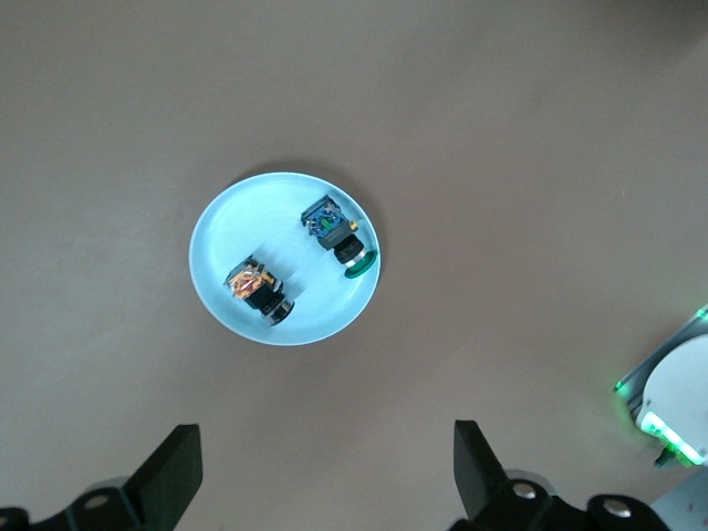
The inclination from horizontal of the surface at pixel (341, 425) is 0 degrees.
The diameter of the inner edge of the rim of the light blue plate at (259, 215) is 17.8 cm.
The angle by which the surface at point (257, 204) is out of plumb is 88 degrees.
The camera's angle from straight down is 24 degrees.
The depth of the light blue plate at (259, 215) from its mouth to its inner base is 1.8 cm.
